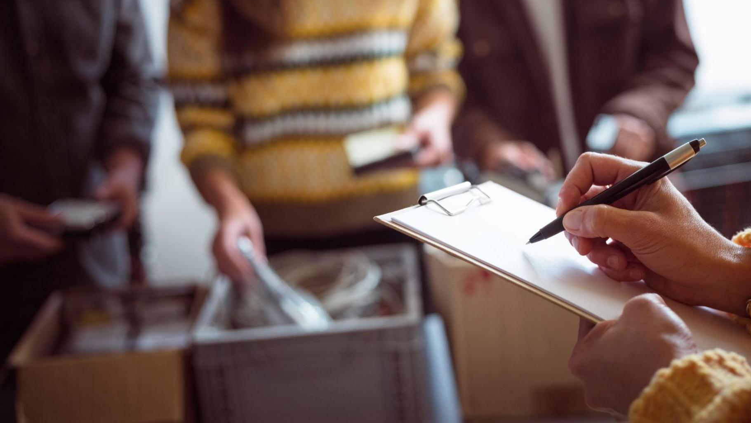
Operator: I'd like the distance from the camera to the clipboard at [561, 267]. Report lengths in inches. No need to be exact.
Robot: 20 inches
